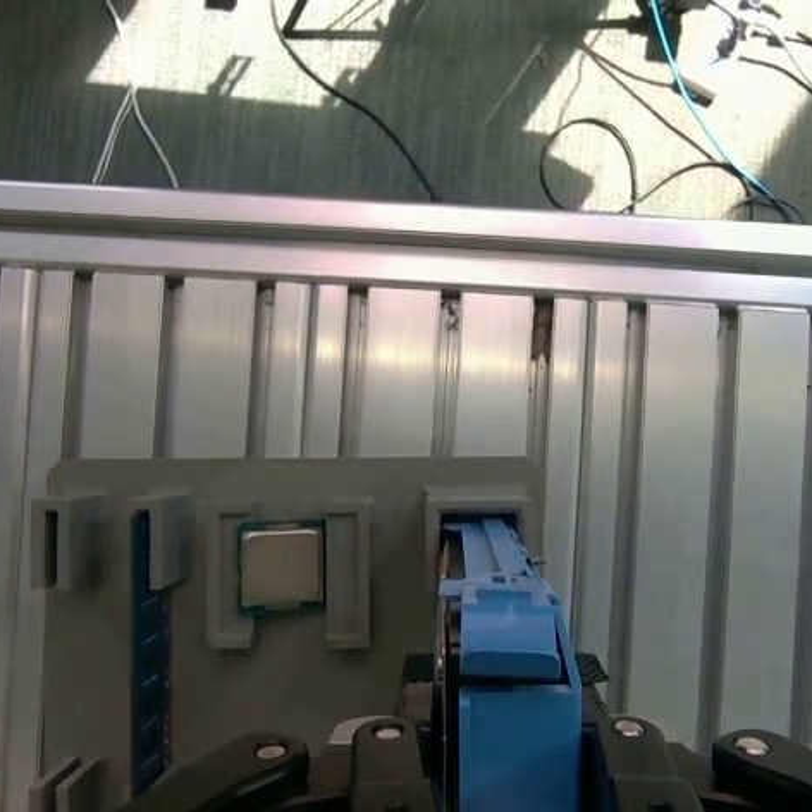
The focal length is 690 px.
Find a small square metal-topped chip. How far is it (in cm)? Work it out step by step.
Location: (282, 568)
Opposite edges: (239, 567), (322, 567)
Apparent size = 322 − 239 = 83 px
True size ≈ 3.2 cm
Distance = focal length × true size / apparent size = 690 × 3.2 / 83 = 26.6 cm
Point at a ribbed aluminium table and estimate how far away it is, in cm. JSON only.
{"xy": [768, 568], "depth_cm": 29.2}
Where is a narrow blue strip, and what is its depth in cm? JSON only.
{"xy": [140, 654], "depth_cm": 25.7}
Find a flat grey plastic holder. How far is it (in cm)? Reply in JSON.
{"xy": [353, 484], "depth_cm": 28.2}
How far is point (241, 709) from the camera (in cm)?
28.0
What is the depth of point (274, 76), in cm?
113.9
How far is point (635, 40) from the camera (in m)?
1.14
